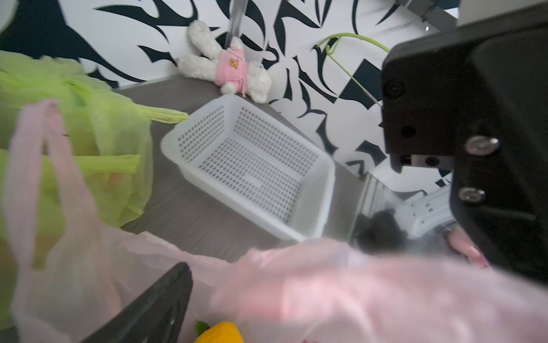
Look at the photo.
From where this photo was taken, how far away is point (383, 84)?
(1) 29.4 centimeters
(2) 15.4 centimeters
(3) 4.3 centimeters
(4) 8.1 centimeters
4
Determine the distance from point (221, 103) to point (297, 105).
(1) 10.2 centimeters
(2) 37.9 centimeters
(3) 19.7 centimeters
2
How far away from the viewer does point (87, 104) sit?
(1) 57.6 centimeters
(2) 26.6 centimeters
2
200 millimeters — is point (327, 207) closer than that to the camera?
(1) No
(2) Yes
1
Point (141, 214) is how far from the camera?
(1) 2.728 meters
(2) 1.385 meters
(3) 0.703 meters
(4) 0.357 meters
4
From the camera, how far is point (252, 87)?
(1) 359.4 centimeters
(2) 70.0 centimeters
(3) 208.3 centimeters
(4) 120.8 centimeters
2
